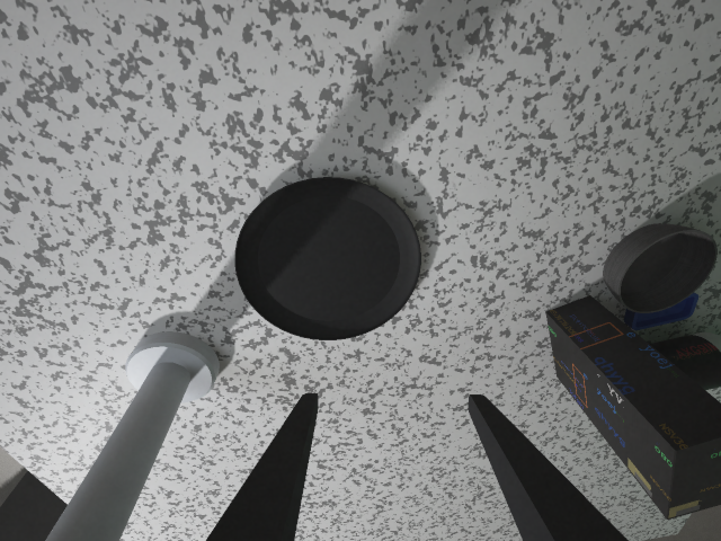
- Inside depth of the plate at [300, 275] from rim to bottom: 0.010 meters
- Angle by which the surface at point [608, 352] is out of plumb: 0°
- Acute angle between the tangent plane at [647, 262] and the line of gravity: 90°
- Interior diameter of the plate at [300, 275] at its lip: 0.174 meters
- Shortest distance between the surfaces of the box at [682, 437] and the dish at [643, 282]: 0.014 meters
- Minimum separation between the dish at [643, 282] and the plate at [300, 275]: 0.200 meters
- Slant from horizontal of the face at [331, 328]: 21°
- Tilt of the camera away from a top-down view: 30°
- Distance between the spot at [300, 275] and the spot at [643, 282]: 0.379 meters
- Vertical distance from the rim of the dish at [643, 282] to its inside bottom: 0.029 meters
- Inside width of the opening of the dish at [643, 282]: 0.092 meters
